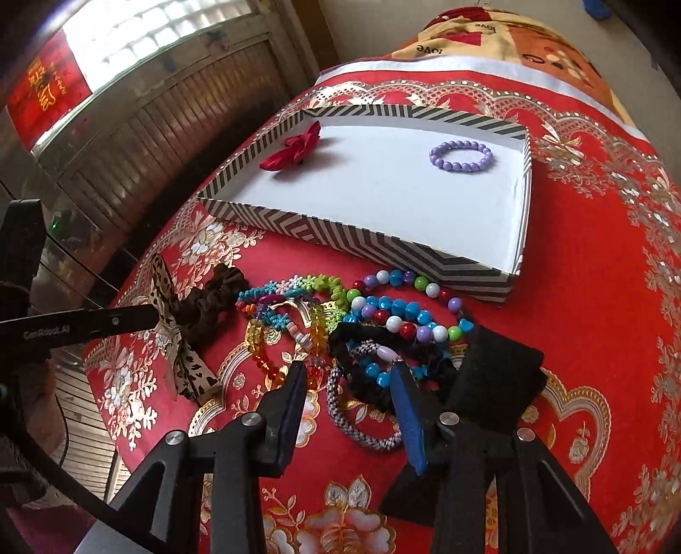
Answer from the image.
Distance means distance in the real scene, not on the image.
pixel (199, 369)–pixel (301, 188) distance: 0.210 meters
farther of pixel (301, 188) and pixel (410, 90): Pixel (410, 90)
pixel (405, 374) depth from viewpoint: 0.107 meters
true distance pixel (405, 374) to pixel (441, 315): 0.066 meters
viewer distance to pixel (502, 113): 0.257 meters
lens-to-pixel (441, 315) distance: 0.158 meters
pixel (199, 369) to pixel (465, 408) depth separation: 0.065 meters
